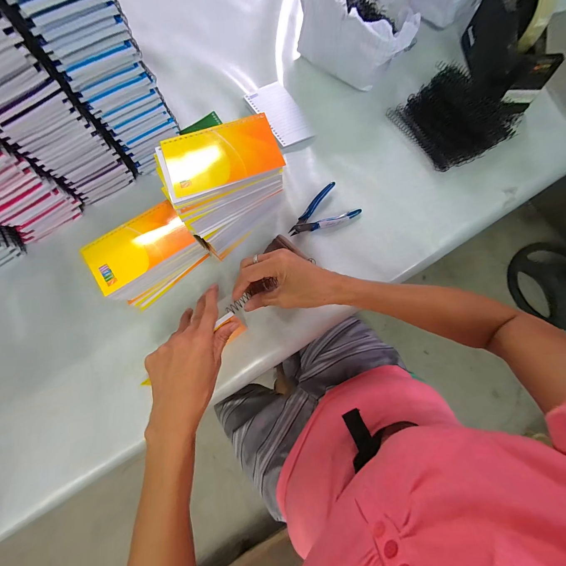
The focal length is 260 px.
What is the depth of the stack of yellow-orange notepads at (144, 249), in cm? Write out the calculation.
Edge pixels: (98, 287), (190, 232)
Real size across the line of sight ≈ 15.5 cm
Size in pixels = √((190 − 98)² + (287 − 232)²) = 107 px
Distance = focal length × real size ÷ size in pixels = 260 × 15.5 ÷ 107 = 37.7 cm
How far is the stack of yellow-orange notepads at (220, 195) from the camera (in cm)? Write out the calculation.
Edge pixels: (182, 135), (223, 258)
Real size across the line of sight ≈ 18.6 cm
Size in pixels = √((223 − 182)² + (258 − 135)²) = 130 px
Distance = focal length × real size ÷ size in pixels = 260 × 18.6 ÷ 130 = 37.2 cm
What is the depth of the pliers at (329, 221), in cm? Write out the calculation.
Edge pixels: (290, 229), (335, 185)
Real size across the line of sight ≈ 10.4 cm
Size in pixels = √((335 − 290)² + (229 − 185)²) = 63 px
Distance = focal length × real size ÷ size in pixels = 260 × 10.4 ÷ 63 = 42.9 cm
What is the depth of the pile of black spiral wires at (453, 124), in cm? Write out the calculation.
Edge pixels: (440, 68), (506, 140)
Real size across the line of sight ≈ 17.3 cm
Size in pixels = √((506 − 440)² + (140 − 68)²) = 98 px
Distance = focal length × real size ÷ size in pixels = 260 × 17.3 ÷ 98 = 45.9 cm
